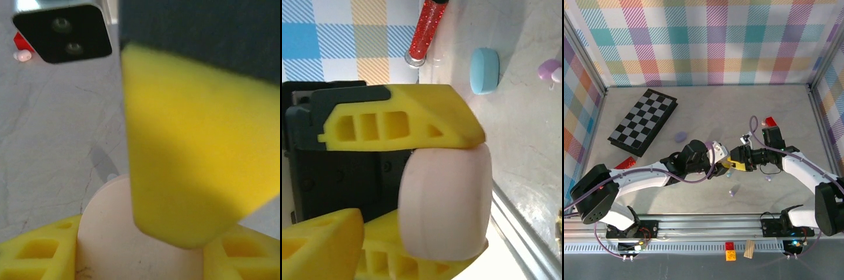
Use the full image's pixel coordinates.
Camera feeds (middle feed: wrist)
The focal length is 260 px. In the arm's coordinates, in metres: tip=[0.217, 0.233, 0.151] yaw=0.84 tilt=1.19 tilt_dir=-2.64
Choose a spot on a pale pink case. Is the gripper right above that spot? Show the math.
Pale pink case: pixel (445, 208)
Where the gripper would land: (459, 221)
Gap right in the picture ≈ 0.008 m, after correcting for the viewing angle (in raw pixels, the point is left of the landing spot)
Gap up in the picture ≈ 0.010 m
Picture right, in the arm's axes = (cos(yaw), sin(yaw)) = (cos(0.84), sin(0.84)) = (0.667, 0.745)
Picture up, in the arm's axes = (-sin(yaw), cos(yaw)) = (-0.745, 0.667)
Move = gap right · picture right + gap up · picture up = 0.008 · (0.667, 0.745) + 0.010 · (-0.745, 0.667) = (-0.002, 0.013) m
New position = tip + move = (0.217, 0.233) + (-0.002, 0.013) = (0.215, 0.246) m
Distance to move = √((-0.002)² + 0.013²) = 0.013 m
Lined up (within 0.02 m)? 0.013 < 0.02, so yes
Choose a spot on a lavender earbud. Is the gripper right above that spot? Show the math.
Lavender earbud: pixel (549, 70)
Where the gripper would land: (459, 221)
Gap right in the picture ≈ -0.099 m, after correcting for the viewing angle (in raw pixels, the point is right of the landing spot)
Gap up in the picture ≈ 0.061 m
Picture right, in the arm's axes = (cos(yaw), sin(yaw)) = (cos(0.84), sin(0.84)) = (0.667, 0.745)
Picture up, in the arm's axes = (-sin(yaw), cos(yaw)) = (-0.745, 0.667)
Move = gap right · picture right + gap up · picture up = -0.099 · (0.667, 0.745) + 0.061 · (-0.745, 0.667) = (-0.111, -0.033) m
New position = tip + move = (0.217, 0.233) + (-0.111, -0.033) = (0.106, 0.200) m
Distance to move = √((-0.111)² + (-0.033)²) = 0.116 m
Lined up (within 0.02 m)? 0.116 ≥ 0.02, so no
